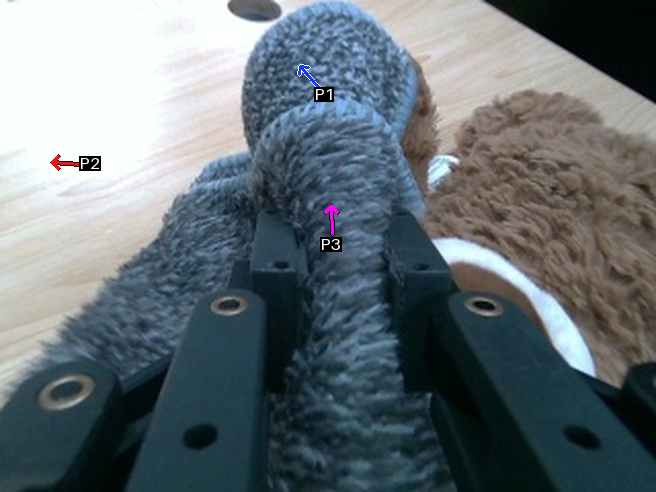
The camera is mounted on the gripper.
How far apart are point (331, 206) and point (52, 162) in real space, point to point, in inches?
around 9 in
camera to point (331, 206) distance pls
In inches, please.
around 4 in
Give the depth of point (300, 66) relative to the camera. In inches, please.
around 5 in
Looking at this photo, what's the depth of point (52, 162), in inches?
around 10 in
